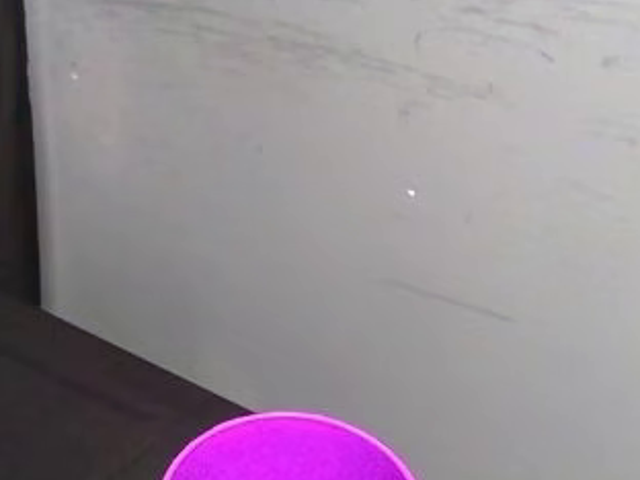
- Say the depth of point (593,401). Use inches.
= 27
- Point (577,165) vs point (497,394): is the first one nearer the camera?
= Yes.
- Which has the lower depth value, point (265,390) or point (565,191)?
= point (565,191)
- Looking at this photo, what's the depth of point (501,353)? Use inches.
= 28
